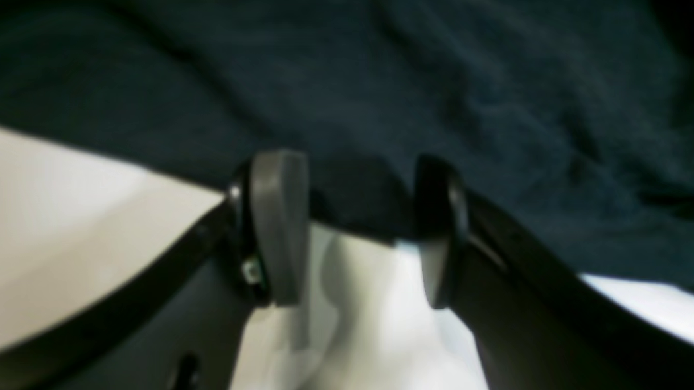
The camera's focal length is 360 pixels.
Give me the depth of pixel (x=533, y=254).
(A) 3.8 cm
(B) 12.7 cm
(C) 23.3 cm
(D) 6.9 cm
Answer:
D
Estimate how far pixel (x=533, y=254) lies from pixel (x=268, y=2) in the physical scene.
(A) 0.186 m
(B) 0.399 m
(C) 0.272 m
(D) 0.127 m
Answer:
D
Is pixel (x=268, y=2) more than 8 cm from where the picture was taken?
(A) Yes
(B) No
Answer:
A
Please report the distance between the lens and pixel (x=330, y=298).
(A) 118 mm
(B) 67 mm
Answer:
A
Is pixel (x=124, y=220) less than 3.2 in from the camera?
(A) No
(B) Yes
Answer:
A
